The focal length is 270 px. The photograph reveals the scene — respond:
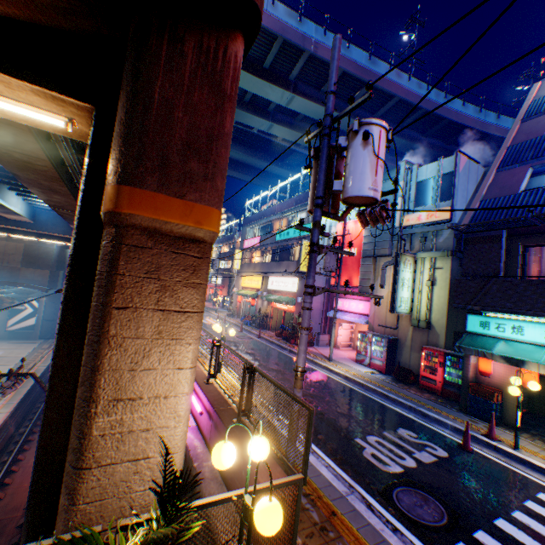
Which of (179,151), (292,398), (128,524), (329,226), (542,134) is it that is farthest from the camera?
(329,226)

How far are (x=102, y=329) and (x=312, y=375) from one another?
504 inches

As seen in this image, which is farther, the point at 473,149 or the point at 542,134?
the point at 473,149

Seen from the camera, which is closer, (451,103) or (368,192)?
(368,192)

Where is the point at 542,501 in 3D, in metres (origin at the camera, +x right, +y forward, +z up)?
(6.46, 6.54, -5.48)

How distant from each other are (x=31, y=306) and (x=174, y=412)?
42238 millimetres

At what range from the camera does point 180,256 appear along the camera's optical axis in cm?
381

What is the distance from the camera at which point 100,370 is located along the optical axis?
3367 mm

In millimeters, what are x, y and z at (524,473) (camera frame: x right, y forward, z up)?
(7047, 7605, -5621)

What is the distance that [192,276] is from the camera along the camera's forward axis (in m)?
3.89

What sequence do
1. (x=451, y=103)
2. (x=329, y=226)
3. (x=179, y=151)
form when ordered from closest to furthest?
1. (x=179, y=151)
2. (x=329, y=226)
3. (x=451, y=103)

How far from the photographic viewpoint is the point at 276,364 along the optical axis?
15.6 meters

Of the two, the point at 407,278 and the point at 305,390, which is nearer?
the point at 305,390

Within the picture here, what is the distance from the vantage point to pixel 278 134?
1320 inches

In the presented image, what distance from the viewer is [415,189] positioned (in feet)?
54.4

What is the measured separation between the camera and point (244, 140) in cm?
4119

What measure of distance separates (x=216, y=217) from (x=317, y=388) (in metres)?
10.8

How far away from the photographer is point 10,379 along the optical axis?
349 inches

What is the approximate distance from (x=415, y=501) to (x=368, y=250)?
14.5 m

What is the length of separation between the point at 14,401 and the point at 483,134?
168 ft

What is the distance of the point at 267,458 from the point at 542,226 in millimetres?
11476

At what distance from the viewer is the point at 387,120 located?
3095cm

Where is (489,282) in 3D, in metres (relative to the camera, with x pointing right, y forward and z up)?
(8.02, 10.09, -0.36)
